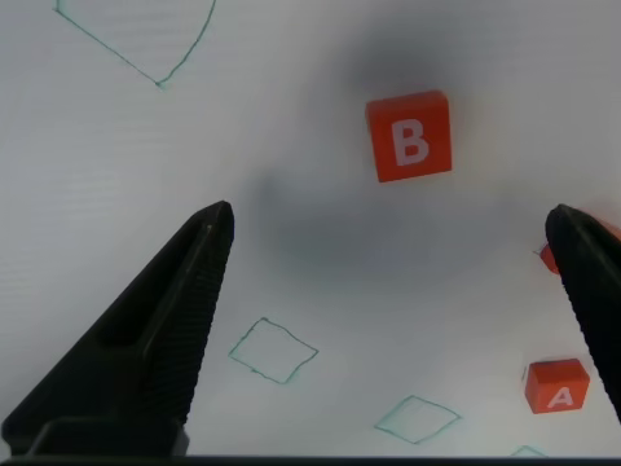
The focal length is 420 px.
Sweeping a vertical line from the image's left edge toward its right, would it reach the green drawn square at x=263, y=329 before the block at x=406, y=118? yes
If someone who confuses left with right were asked to point at the object on the right here, which would they point at, the block at x=406, y=118 or the green drawn square? the green drawn square
If you convert top-origin pixel y to y-up coordinates using y' = height - y, which has the smaller y', the green drawn square or the block at x=406, y=118? the green drawn square
